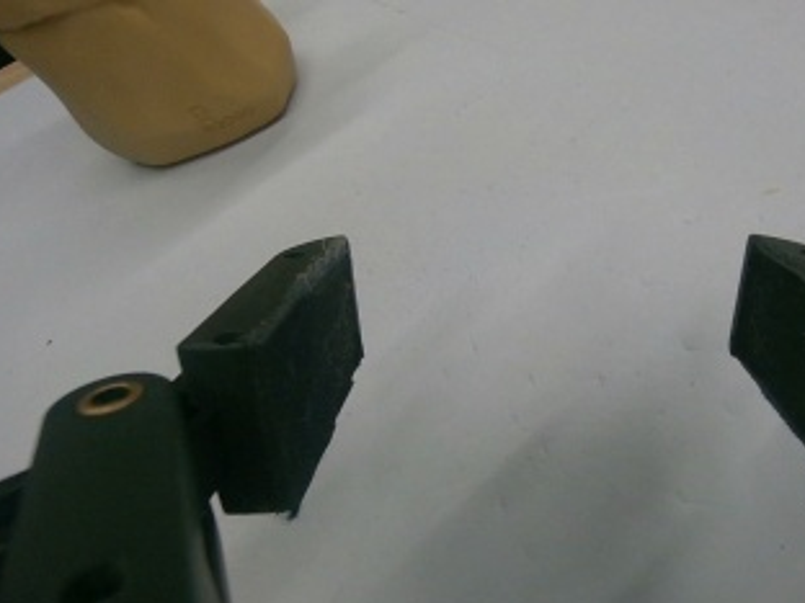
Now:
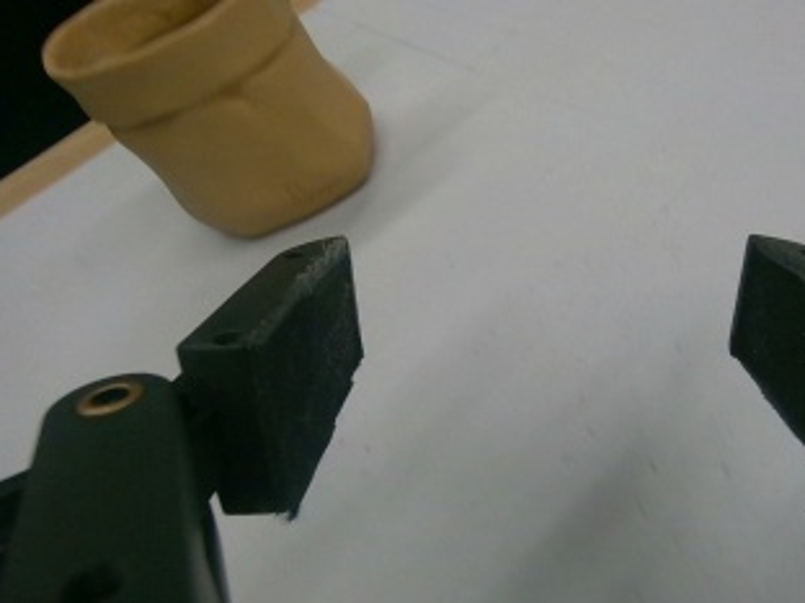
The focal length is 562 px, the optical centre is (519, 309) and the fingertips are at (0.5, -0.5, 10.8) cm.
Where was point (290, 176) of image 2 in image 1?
[199, 101]
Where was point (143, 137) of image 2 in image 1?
[27, 40]
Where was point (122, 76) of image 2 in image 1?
out of view
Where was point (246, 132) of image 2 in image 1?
[145, 45]
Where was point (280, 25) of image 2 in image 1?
out of view
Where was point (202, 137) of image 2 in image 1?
[95, 46]
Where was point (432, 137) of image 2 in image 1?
[355, 73]
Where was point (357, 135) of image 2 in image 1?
[273, 65]
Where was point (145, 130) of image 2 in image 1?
[29, 31]
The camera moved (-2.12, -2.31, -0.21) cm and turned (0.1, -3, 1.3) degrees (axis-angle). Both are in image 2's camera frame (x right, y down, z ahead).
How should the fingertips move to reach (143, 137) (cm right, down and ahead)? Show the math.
Same point in image 1: (27, 40)
Lens distortion: small
Corrected for the turn = (27, 40) rotated by (-0.1, 3, -1.3) degrees = (72, 63)
Shift in y = 63 - 137 = -74 px
Pixels from centre = 63 - 309 = -246 px
Depth = (focal length * move down - pixels from centre * move ahead) / shift = (562 * (-2.31) - (-246) * (-0.21)) / (-74) = (-1298.22 - 51.66) / (-74) = -1349.88 / (-74) = 18.2 cm
Right of the camera = (x - centre x) * depth / focal length = (143 - 519) * 18.2 / 562 = -12.2 cm
Down from the camera = (y - centre y) * depth / focal length = (137 - 309) * 18.2 / 562 = -5.6 cm
Offset = (right, down, depth) - fingertips = (-12.2, -5.6, 18.2) - (0.5, -0.5, 10.8) = (-12.7, -5.1, 7.4) cm
Between the fingers? no
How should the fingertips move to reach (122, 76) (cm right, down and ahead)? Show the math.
Same point in image 1: out of view, so can't triangulate
Depth ~ 16.8 cm
Right of the camera ~ -12.0 cm
Down from the camera ~ -7.1 cm
Offset = (right, down, depth) - fingertips = (-12.0, -7.1, 16.8) - (0.5, -0.5, 10.8) = (-12.5, -6.6, 6.0) cm
Between the fingers? no
